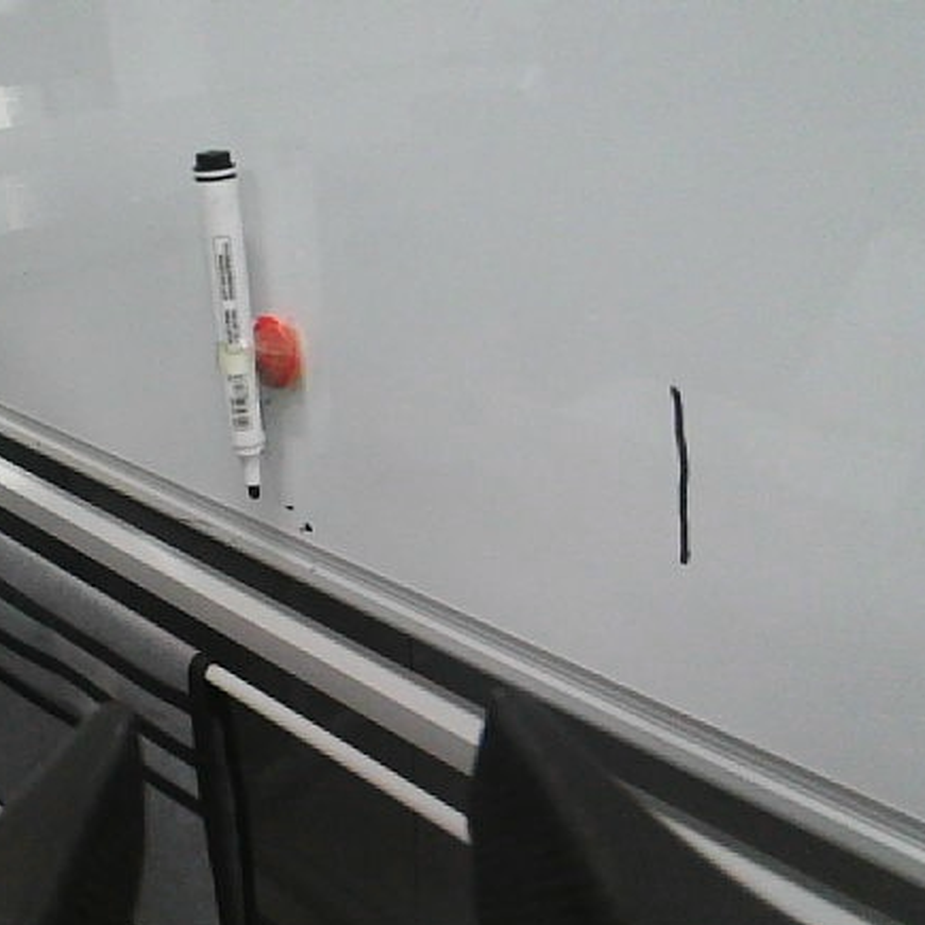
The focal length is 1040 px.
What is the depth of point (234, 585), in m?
0.511
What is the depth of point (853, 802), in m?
0.301
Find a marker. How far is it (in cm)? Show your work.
Position in the image: (215, 171)
Edge pixels: (212, 152), (257, 496)
Size in pixels = √((257 - 212)² + (496 - 152)²) = 347 px
True size ≈ 14.4 cm
Distance from the camera = focal length · true size / size in pixels = 1040 · 14.4 / 347 = 43.2 cm
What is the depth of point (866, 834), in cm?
29.3
